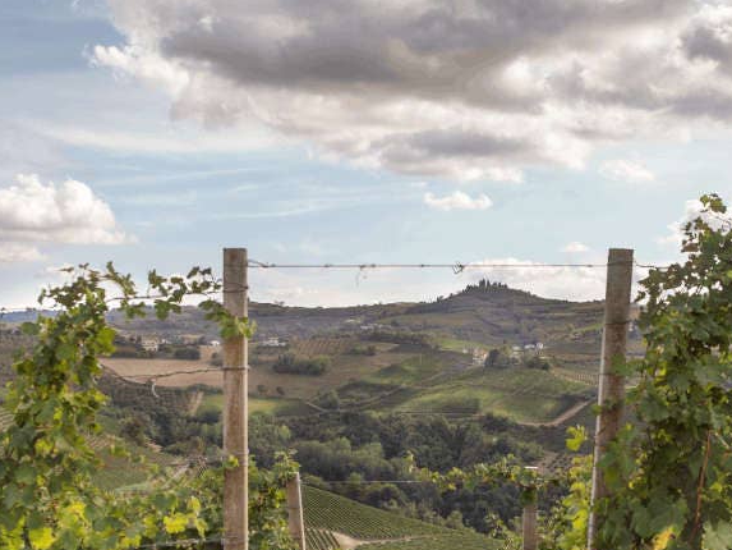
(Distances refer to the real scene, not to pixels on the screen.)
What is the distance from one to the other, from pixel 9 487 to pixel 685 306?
434 cm

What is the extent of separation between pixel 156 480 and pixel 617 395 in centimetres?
353

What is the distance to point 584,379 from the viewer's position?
6.70m

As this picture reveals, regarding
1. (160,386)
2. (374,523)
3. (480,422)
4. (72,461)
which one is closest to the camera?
(72,461)

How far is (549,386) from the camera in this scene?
4115cm

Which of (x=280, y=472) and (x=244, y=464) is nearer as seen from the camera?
(x=244, y=464)

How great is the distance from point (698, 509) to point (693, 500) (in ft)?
0.42

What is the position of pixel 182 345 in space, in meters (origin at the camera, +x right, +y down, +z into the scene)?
(-1.55, 0.63, 7.25)

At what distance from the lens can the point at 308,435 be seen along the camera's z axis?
27630 mm

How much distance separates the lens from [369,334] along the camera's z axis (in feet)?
27.0

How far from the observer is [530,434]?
1597 inches

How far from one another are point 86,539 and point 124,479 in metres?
33.3

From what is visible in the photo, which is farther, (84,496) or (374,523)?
(374,523)

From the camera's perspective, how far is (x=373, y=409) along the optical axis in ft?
109

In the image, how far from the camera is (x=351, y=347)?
8835 millimetres

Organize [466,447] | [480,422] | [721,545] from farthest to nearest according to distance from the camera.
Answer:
[480,422]
[466,447]
[721,545]

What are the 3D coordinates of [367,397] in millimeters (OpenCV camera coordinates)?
(87, 4911, 33042)

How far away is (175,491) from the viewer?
622cm

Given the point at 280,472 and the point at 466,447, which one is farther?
the point at 466,447

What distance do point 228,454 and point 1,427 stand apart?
174cm

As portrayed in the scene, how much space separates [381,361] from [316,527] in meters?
45.8

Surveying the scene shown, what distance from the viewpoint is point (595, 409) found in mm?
5131

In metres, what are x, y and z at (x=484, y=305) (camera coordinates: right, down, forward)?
(1.39, 0.37, 9.64)
